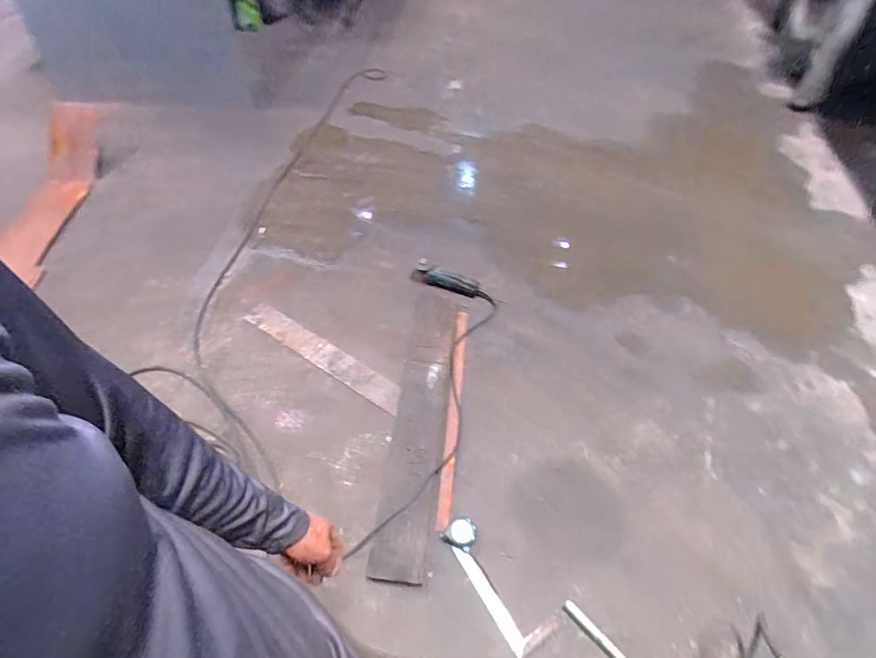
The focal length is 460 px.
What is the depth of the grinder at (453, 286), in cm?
183.9
